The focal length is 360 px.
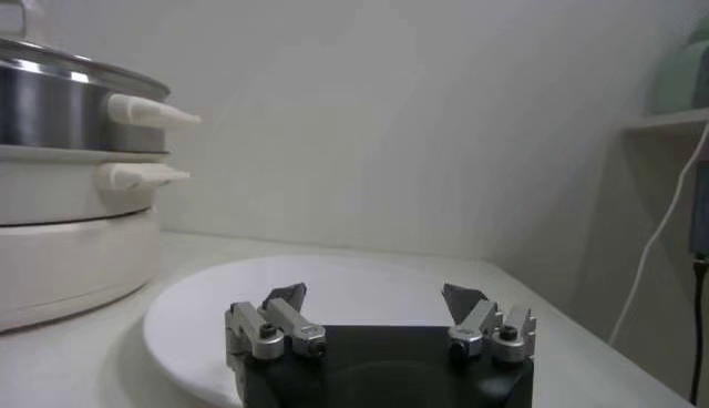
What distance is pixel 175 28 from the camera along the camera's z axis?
0.61 m

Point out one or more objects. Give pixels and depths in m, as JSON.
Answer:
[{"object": "steamer", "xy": [65, 112], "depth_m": 0.279}, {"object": "empty white plate", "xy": [355, 277], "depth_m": 0.454}]

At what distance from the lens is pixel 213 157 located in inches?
25.31

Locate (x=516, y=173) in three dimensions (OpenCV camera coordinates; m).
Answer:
(0.286, -0.058, 0.654)

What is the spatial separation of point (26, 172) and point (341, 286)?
30.8 centimetres

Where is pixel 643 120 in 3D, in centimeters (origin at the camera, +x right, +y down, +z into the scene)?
(48.0, -14.4, 60.6)

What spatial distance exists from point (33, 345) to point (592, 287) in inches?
32.09

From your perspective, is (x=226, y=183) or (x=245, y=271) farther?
(x=226, y=183)

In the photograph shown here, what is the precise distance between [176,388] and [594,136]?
72.0 cm

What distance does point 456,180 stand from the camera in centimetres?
65.4

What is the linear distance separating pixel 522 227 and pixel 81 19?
0.85 meters

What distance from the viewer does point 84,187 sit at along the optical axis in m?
0.30

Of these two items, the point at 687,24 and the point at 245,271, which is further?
the point at 687,24

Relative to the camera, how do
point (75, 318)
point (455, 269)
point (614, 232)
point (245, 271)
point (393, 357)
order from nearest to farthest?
point (393, 357)
point (75, 318)
point (245, 271)
point (455, 269)
point (614, 232)

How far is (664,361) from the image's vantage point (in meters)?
0.68

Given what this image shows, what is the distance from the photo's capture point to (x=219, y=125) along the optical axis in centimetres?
63.5

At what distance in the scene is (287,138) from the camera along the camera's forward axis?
639mm

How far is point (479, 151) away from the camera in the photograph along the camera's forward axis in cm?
64.6
